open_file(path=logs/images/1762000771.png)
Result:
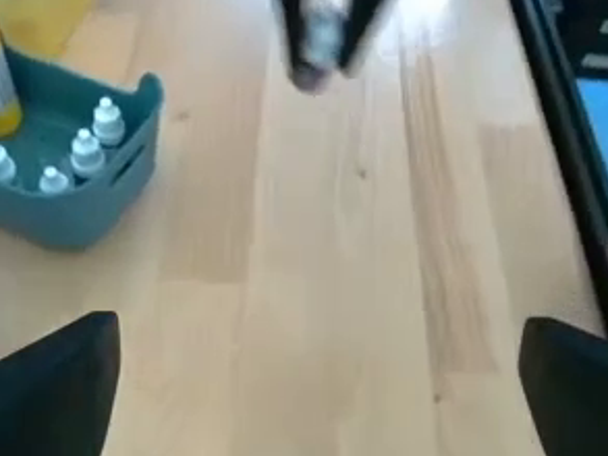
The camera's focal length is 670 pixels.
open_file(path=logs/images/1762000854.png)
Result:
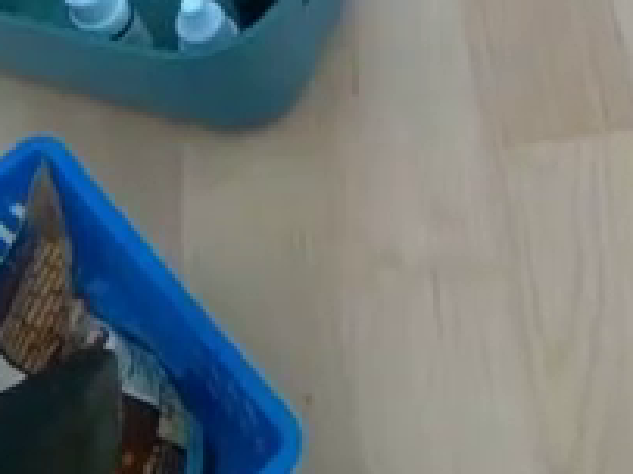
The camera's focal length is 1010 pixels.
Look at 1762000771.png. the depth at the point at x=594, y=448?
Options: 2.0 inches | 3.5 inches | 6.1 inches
3.5 inches
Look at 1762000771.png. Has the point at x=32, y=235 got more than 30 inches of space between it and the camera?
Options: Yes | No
No
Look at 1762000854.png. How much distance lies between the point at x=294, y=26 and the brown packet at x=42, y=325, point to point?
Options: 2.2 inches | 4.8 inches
4.8 inches
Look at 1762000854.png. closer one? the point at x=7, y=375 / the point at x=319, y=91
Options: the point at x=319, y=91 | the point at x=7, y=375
the point at x=7, y=375
